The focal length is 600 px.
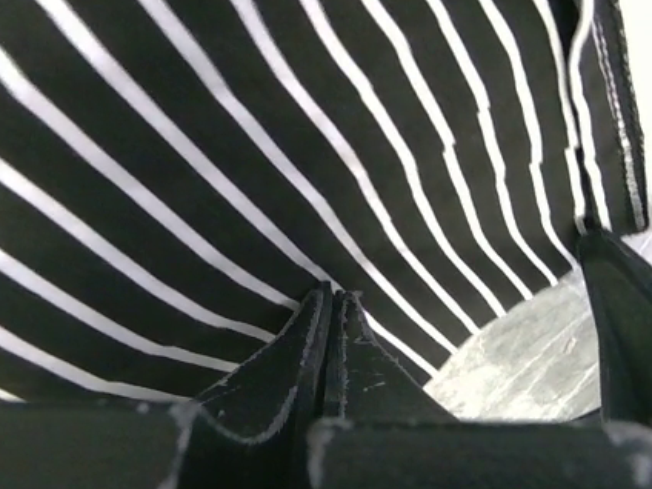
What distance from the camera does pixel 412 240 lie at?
162 mm

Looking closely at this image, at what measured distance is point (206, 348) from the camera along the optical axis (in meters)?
0.147

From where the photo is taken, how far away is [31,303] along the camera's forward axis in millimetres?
118

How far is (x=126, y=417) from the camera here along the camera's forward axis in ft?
0.114

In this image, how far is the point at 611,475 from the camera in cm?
3.1

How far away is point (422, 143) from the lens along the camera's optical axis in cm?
14.3

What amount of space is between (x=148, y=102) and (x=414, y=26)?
5.6 cm

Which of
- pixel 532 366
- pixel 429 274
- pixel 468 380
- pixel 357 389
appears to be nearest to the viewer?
pixel 357 389

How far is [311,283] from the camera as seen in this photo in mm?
153

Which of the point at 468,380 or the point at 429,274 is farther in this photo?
the point at 468,380

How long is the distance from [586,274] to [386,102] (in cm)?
8.8

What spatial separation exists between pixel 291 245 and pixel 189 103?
44mm

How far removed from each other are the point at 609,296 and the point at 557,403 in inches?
6.54

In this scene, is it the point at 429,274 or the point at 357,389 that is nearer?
the point at 357,389

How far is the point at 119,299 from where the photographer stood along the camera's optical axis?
128 mm

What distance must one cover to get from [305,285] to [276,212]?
0.96 inches

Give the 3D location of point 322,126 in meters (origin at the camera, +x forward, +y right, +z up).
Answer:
(0.128, -0.001, 0.025)

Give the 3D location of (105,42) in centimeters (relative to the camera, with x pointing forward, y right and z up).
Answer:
(9.9, -3.6, 3.3)

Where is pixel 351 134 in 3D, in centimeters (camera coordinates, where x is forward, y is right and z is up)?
(13.2, 0.6, 2.4)

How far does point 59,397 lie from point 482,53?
121 millimetres

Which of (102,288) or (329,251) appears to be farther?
(329,251)

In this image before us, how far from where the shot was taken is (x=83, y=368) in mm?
132

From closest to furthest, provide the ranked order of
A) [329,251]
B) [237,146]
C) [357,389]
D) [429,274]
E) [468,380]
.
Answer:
[357,389]
[237,146]
[329,251]
[429,274]
[468,380]
